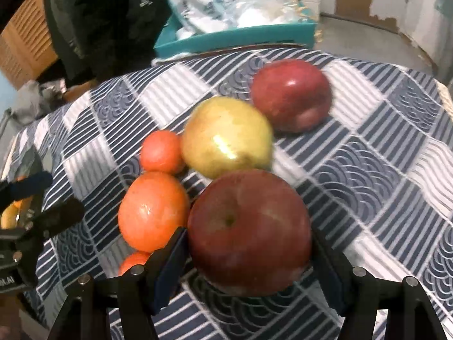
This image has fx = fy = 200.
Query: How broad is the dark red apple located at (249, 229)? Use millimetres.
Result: That'd be about 66mm.
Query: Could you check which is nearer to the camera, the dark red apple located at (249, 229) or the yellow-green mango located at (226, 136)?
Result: That's the dark red apple.
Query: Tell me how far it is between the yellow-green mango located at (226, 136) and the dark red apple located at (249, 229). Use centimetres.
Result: I'd say 7.0cm.
